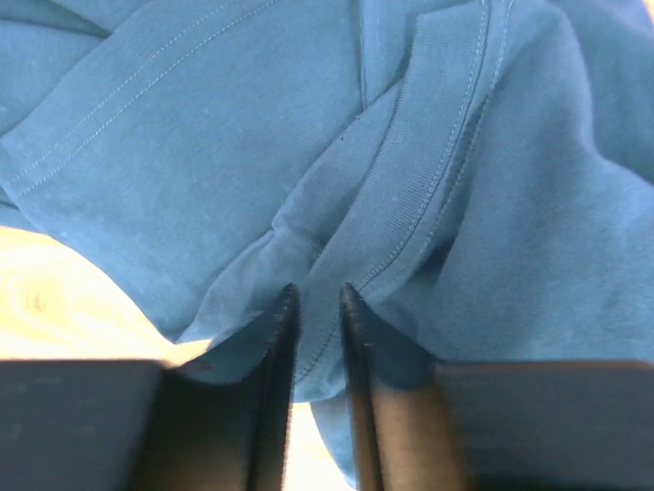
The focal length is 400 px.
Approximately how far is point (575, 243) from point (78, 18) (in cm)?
18.3

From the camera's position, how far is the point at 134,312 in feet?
0.608

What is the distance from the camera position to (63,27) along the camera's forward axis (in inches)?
5.72

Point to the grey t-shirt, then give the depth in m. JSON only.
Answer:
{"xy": [429, 153], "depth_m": 0.139}

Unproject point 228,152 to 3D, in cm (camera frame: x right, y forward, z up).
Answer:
(-3.6, 15.3, 3.5)

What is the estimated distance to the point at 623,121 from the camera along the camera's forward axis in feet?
0.412

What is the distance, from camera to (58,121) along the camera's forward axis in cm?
15.3

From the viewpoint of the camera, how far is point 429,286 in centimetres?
14.4

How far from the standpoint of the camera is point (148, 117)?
0.490 ft

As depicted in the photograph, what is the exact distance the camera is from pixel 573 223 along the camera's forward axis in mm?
105

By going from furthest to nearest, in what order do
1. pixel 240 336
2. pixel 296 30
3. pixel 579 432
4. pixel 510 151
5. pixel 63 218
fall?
pixel 63 218, pixel 296 30, pixel 510 151, pixel 240 336, pixel 579 432

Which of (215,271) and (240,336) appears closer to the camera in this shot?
(240,336)

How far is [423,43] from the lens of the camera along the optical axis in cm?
13.8

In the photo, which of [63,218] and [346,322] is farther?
[63,218]

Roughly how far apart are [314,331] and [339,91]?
0.092 m

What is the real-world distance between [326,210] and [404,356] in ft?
0.254

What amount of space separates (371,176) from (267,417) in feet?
0.302

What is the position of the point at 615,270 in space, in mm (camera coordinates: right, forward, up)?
(72, 96, -7)
